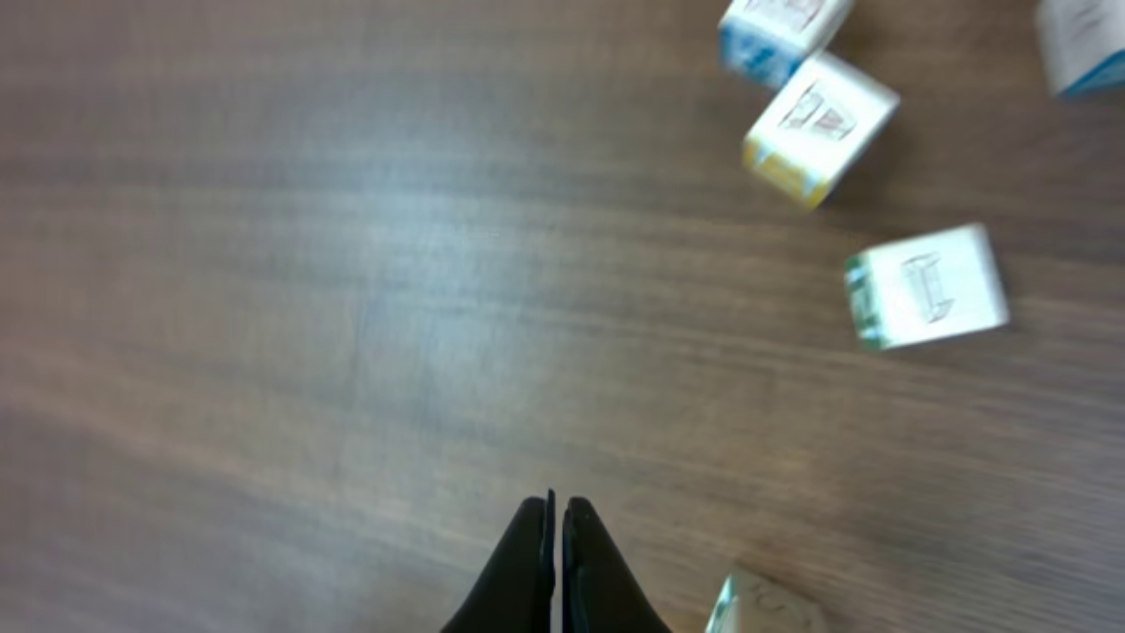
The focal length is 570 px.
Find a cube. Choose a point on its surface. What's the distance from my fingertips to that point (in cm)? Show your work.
Where the fingertips would meet: at (556, 524), depth ≈ 9.5 cm
Cube: at (923, 280), depth ≈ 16.3 cm
Ahead = object depth − fingertip depth = 16.3 − 9.5 = 6.8 cm
Right of the fingertips ≈ 10.6 cm
Down from the fingertips ≈ -4.5 cm
Total distance = √(ahead² + right² + down²) = √(6.8² + 10.6² + (-4.5)²) = 13.4 cm
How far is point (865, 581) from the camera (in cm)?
19.0
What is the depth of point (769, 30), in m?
0.182
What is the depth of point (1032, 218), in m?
0.181
